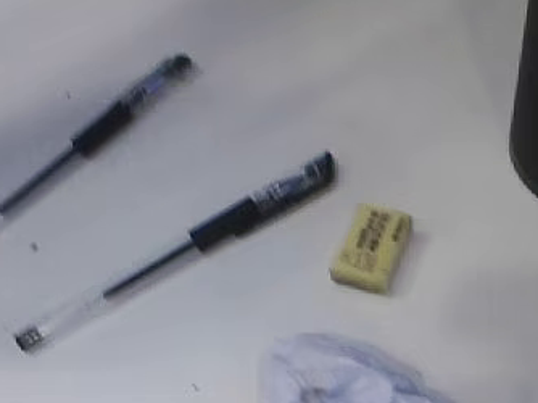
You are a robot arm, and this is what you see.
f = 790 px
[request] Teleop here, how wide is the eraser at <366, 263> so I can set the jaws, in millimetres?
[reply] 22 millimetres
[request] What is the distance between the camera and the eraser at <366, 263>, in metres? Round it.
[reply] 0.30 metres
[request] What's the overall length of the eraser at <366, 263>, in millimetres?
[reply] 34 millimetres
